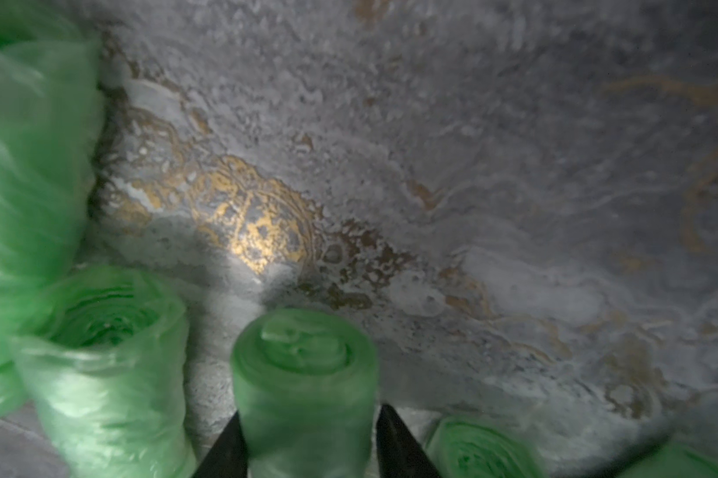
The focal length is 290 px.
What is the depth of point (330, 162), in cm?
7.1
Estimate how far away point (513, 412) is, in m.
0.096
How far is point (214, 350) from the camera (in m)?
0.103
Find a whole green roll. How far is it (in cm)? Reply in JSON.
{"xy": [294, 397], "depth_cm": 6.7}
